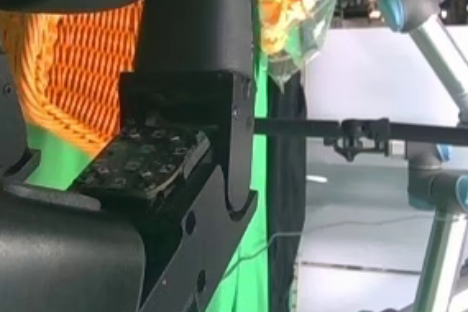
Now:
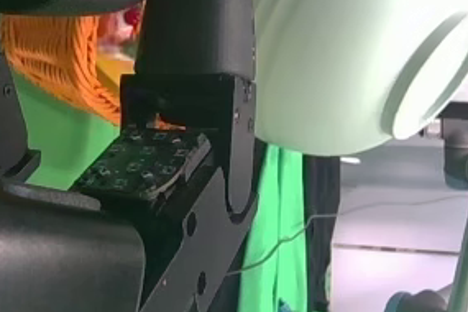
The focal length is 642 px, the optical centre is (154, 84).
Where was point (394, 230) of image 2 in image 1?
[360, 249]
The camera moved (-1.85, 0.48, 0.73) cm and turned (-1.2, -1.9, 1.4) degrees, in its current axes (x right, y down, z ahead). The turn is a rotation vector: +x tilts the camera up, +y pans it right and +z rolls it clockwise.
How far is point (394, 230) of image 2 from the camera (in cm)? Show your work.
Same point in image 1: (360, 249)
Lens distortion: small
Without the rotation = (360, 249) rotated by (1.2, 1.9, -1.4) degrees = (386, 231)
Parallax in x = 386 - 394 = -8 px, too small to triangulate
Estimated depth ≈ 176.2 cm
